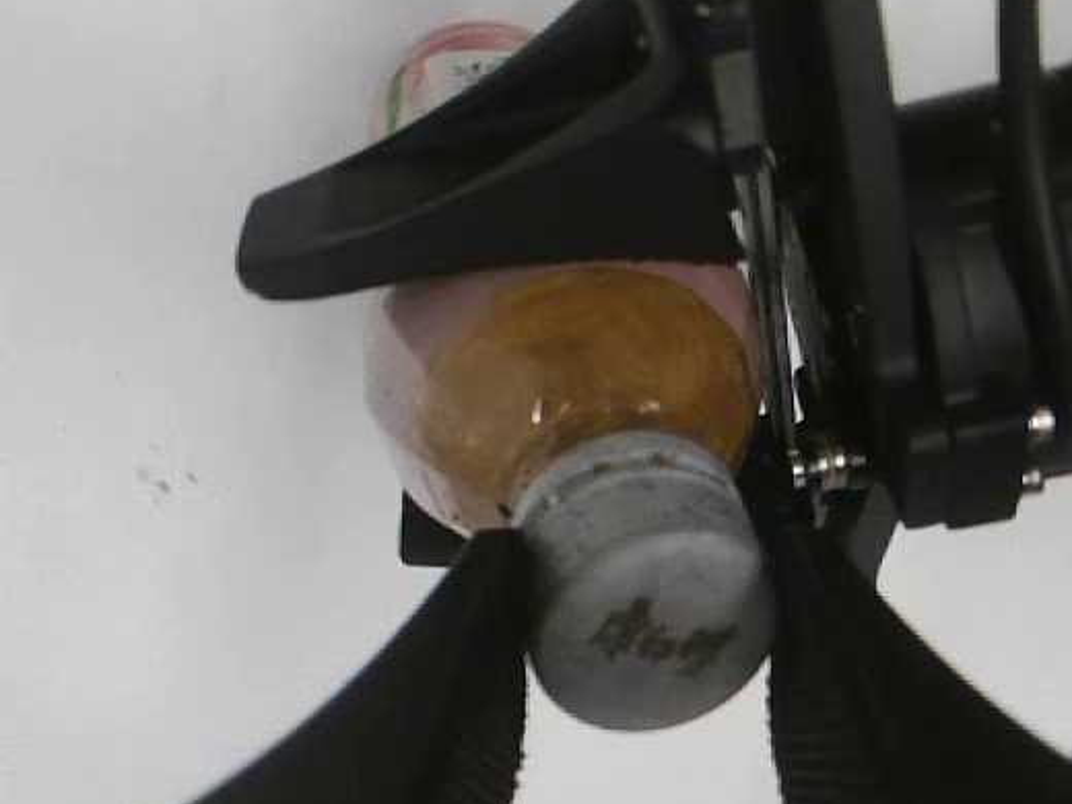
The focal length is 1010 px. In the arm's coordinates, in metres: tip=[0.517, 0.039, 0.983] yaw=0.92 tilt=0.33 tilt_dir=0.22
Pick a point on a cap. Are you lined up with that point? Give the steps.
Cap: pixel (642, 603)
Going straight down, the gripper lands at: (655, 611)
Gap right in the image ≈ -0.004 m
Gap up in the image ≈ 0.013 m
Image right, in the arm's axes = (cos(yaw), sin(yaw)) = (cos(0.92), sin(0.92)) = (0.606, 0.796)
Image up, in the arm's axes = (-sin(yaw), cos(yaw)) = (-0.796, 0.606)
Move = gap right * image right + gap up * image up = -0.004 * (0.606, 0.796) + 0.013 * (-0.796, 0.606) = (-0.013, 0.005) m
New position = tip + move = (0.517, 0.039) + (-0.013, 0.005) = (0.504, 0.044) m
Distance to move = sqrt((-0.013)^2 + 0.005^2) = 0.014 m
Lined up (within 0.02 m)? 0.014 < 0.02, so yes
